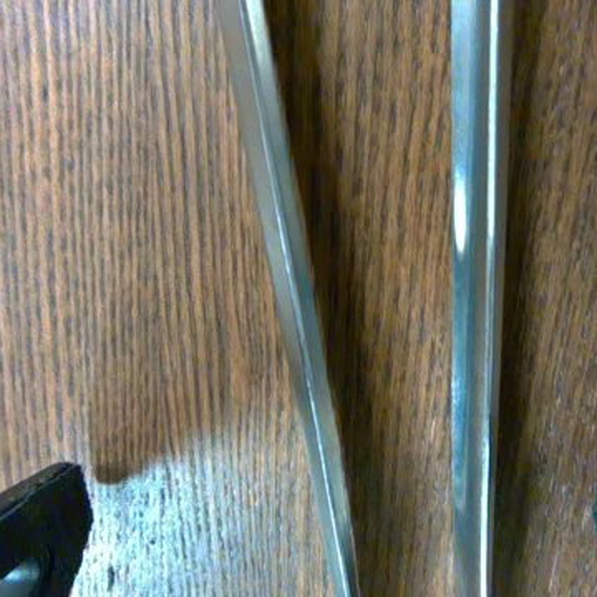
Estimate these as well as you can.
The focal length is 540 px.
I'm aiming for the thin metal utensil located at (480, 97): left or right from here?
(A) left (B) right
(B)
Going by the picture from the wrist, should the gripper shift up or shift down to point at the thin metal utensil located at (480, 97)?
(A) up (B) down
(A)
